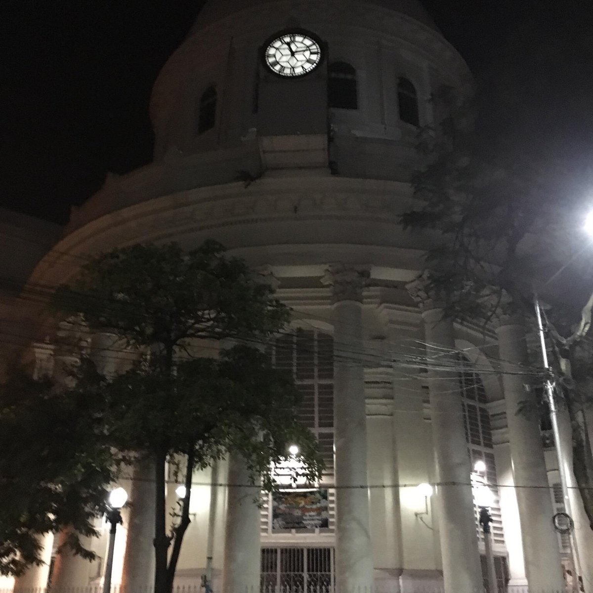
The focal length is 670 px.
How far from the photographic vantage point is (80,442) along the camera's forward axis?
11.1m

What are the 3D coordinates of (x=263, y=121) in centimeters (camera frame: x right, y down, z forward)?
(-104, -542, 2069)

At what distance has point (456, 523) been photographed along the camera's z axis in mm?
15539

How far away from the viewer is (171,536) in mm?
11672

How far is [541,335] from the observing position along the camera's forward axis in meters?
14.0

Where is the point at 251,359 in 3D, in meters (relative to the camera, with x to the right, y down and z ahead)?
(-0.85, 1.19, 12.66)

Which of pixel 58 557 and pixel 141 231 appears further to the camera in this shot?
pixel 141 231

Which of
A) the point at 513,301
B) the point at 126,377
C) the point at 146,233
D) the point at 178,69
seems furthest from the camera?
the point at 178,69

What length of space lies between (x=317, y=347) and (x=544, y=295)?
699 centimetres

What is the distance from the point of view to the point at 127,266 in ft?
40.8

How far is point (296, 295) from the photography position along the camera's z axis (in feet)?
69.6

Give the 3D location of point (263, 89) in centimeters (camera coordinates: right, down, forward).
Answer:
(-107, -675, 2169)

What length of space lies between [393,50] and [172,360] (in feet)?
66.3

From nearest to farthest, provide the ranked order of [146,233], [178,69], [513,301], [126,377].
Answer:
[126,377], [513,301], [146,233], [178,69]

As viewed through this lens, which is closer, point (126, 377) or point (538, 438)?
point (126, 377)

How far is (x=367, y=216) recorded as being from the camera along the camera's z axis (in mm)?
18891

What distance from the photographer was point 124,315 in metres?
12.3

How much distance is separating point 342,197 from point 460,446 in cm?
746

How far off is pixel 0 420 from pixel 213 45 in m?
21.5

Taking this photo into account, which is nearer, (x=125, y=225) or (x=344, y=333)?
(x=344, y=333)

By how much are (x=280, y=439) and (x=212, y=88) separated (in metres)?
20.4

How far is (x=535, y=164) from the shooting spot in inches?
556

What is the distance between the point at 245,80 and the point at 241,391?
18.8 m
